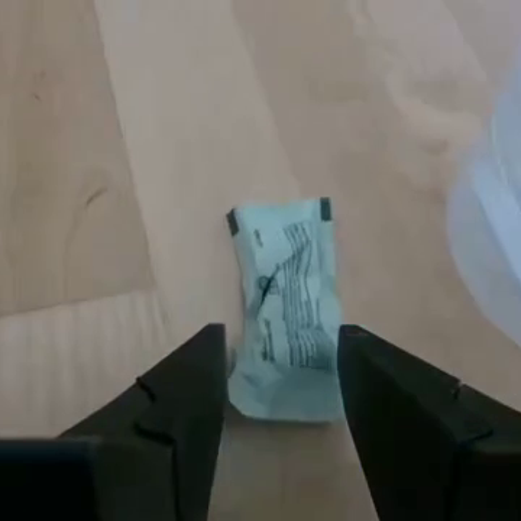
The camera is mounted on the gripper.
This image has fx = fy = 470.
1. Along whichever side is longest, how long is the pale green packet at (284, 388)?
about 53 mm
